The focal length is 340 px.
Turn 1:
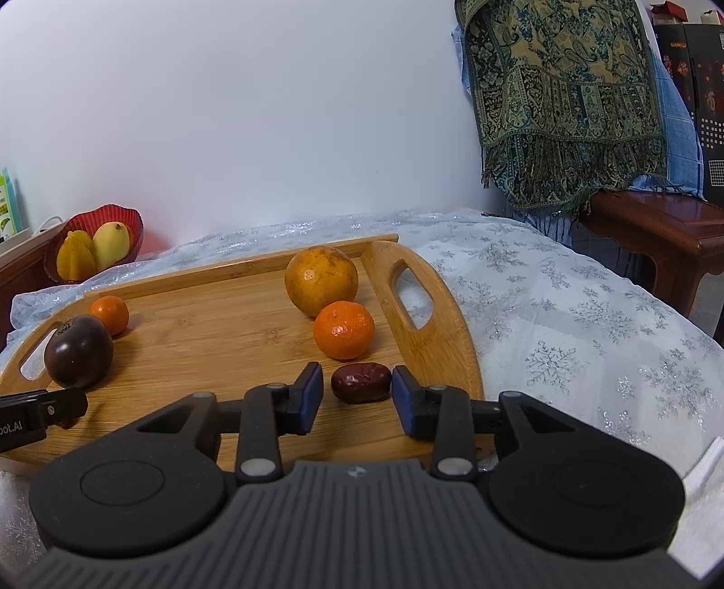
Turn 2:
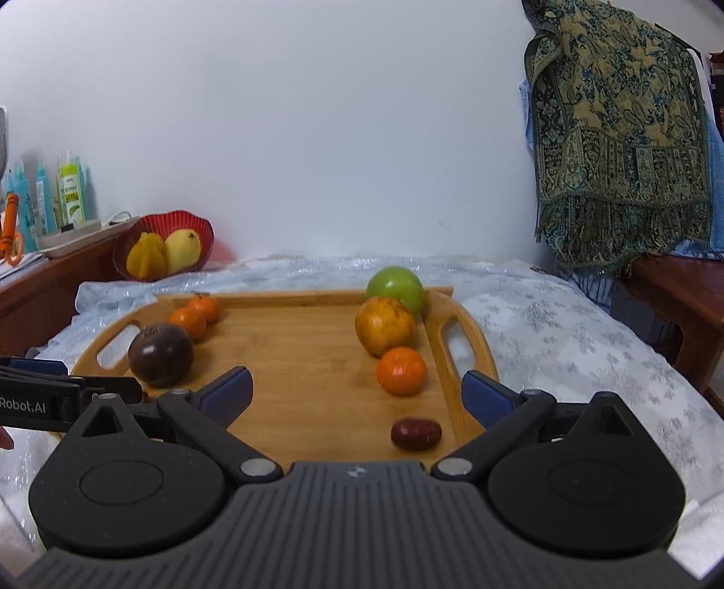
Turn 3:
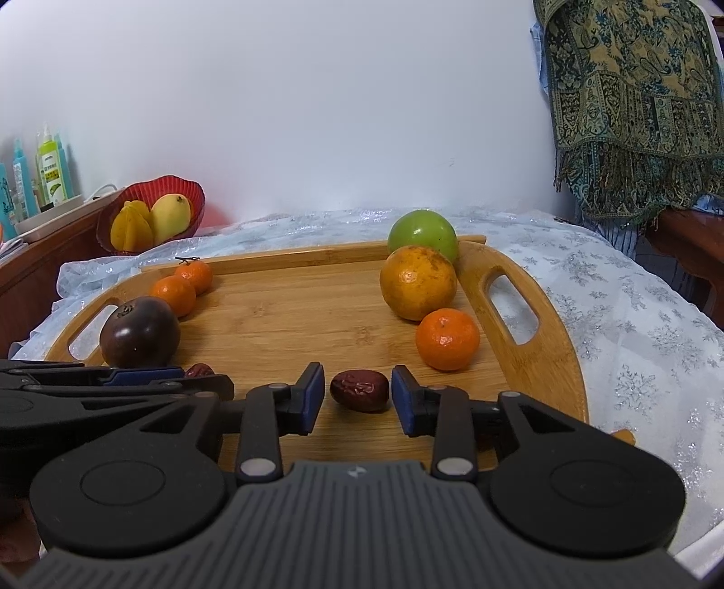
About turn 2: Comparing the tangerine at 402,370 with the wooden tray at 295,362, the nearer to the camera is the tangerine.
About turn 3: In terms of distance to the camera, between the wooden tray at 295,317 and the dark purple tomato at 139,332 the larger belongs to the wooden tray.
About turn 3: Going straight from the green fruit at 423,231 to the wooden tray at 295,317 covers 11.7 cm.
